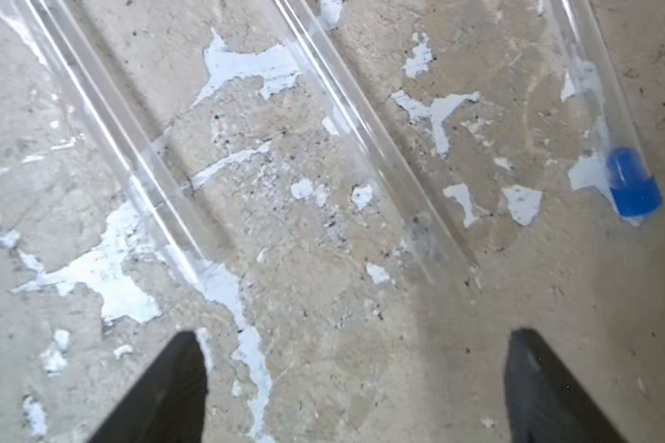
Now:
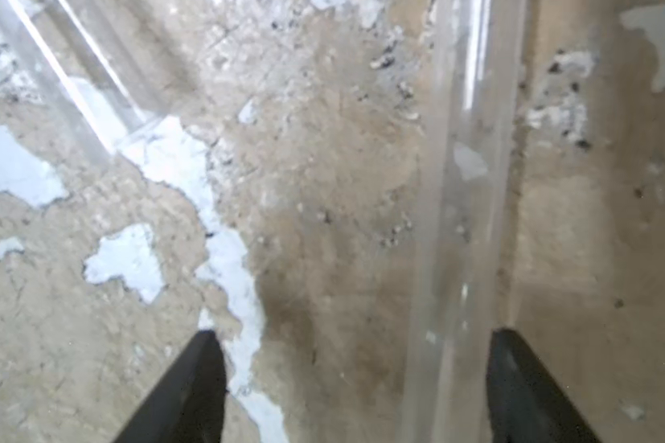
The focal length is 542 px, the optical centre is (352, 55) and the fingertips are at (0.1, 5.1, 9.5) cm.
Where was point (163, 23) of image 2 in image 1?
[218, 212]
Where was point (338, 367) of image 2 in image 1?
[314, 411]
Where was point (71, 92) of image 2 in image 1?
[169, 251]
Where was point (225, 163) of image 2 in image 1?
[249, 287]
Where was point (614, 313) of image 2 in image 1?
[466, 357]
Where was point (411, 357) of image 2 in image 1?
[357, 398]
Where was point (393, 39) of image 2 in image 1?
[334, 211]
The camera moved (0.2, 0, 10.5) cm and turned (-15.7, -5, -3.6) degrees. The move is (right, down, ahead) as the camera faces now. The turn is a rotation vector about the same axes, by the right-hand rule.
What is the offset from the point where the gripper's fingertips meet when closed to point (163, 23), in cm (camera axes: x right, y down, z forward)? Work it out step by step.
Match in image 1: (218, 212)
Lens distortion: small
With the camera's turn undone = (218, 212) rotated by (15.7, 5, 3.6) degrees = (267, 51)
Shift in x = 267 - 163 = 104 px
Pixels from centre = 267 - 352 = -85 px
Depth = (focal length * move right - pixels from centre * move ahead) / shift = (542 * 0.2 - (-85) * 10.5) / 104 = (108.4 - (-892.5)) / 104 = 1000.9 / 104 = 9.6 cm
Right of the camera = (x - centre x) * depth / focal length = (163 - 352) * 9.6 / 542 = -3.3 cm
Down from the camera = (y - centre y) * depth / focal length = (23 - 55) * 9.6 / 542 = -0.6 cm
From the fingertips = (right, down, depth) - fingertips = (-3.3, -0.6, 9.6) - (0.1, 5.1, 9.5) = (-3.4, -5.7, 0.1) cm
Between the fingers? no
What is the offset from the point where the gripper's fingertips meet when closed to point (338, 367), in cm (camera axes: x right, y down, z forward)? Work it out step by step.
Match in image 1: (314, 411)
Lens distortion: small, but non-square pixels can throw off triangulation
Depth ~ 11.2 cm
Right of the camera ~ -0.3 cm
Down from the camera ~ 6.0 cm
From the fingertips = (right, down, depth) - fingertips = (-0.3, 6.0, 11.2) - (0.1, 5.1, 9.5) = (-0.4, 0.9, 1.7) cm
Between the fingers? maybe
